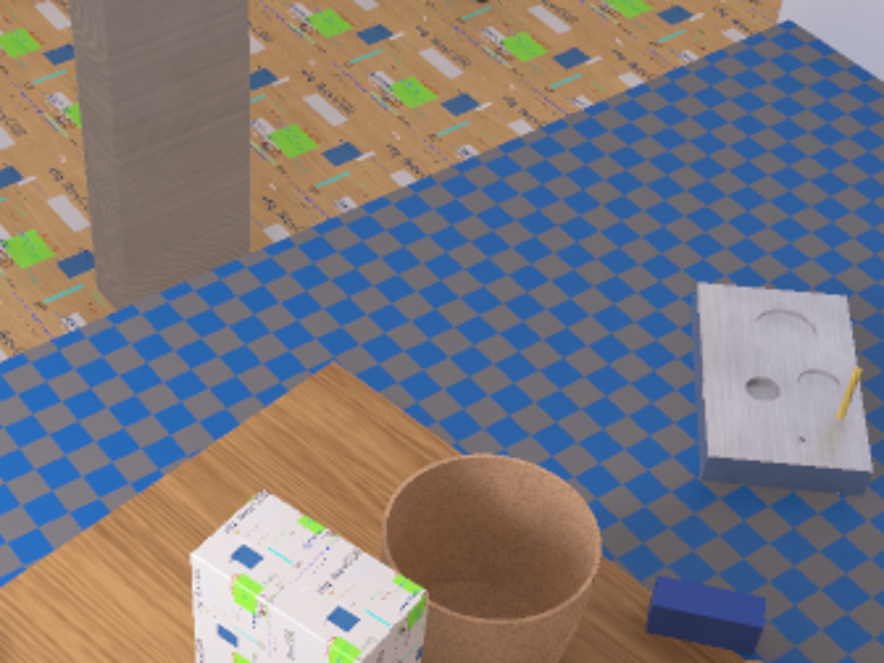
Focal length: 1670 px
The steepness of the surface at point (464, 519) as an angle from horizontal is 83 deg.
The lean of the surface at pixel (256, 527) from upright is 90 deg.
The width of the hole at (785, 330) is 4 centimeters.
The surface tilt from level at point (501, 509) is 85 deg.
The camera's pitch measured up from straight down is 47 deg.
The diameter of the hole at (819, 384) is 3 centimeters.
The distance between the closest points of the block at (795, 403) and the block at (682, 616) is 11 centimeters.
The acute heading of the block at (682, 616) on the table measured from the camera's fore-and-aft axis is 83 deg.
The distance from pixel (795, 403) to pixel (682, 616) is 21 centimeters.
